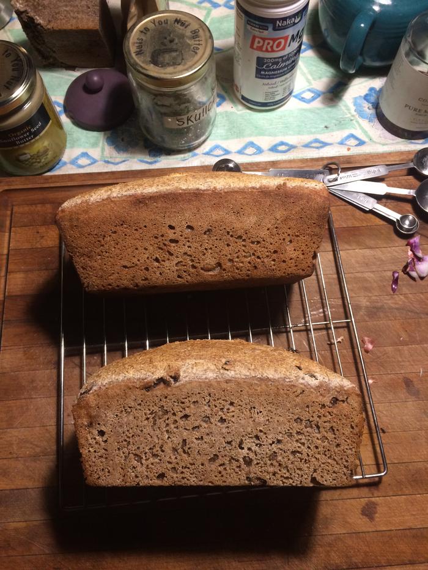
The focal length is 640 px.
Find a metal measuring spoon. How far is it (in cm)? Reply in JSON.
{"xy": [272, 171], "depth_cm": 58.7}
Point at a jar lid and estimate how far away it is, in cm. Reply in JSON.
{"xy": [168, 48], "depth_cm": 53.4}
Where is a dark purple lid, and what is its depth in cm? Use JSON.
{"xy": [99, 99], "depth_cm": 61.8}
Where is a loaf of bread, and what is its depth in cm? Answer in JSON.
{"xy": [217, 418], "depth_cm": 45.9}
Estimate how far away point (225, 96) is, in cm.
64.7
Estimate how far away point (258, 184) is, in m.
0.50
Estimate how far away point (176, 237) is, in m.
0.50
